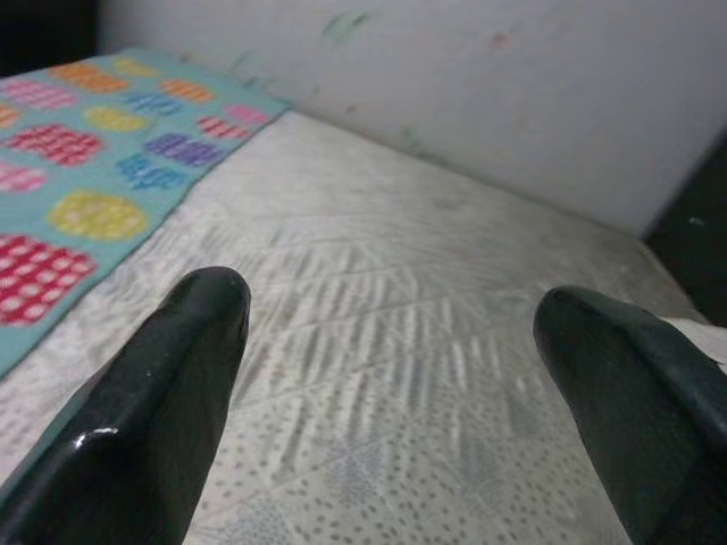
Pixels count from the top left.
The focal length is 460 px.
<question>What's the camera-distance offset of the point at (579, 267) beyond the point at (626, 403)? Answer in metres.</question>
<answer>approx. 1.100 m</answer>
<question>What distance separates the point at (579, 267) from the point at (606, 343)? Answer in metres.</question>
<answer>approx. 1.203 m</answer>
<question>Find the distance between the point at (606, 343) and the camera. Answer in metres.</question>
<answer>approx. 0.078 m</answer>
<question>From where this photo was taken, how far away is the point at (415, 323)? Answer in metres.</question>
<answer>approx. 0.747 m</answer>
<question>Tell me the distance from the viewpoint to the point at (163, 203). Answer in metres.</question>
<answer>approx. 0.788 m</answer>
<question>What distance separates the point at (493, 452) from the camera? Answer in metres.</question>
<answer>approx. 0.581 m</answer>
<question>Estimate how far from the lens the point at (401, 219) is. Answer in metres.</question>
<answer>approx. 1.045 m</answer>
